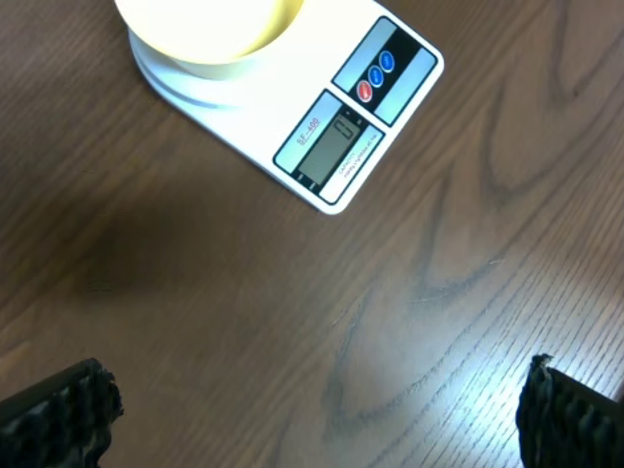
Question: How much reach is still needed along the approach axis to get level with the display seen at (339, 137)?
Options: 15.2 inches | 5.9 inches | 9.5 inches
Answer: 9.5 inches

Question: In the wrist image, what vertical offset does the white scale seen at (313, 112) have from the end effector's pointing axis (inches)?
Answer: 0.7 inches up

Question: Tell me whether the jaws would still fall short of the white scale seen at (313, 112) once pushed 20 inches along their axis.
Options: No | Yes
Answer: No

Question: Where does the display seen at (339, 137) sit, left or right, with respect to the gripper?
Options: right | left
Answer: right

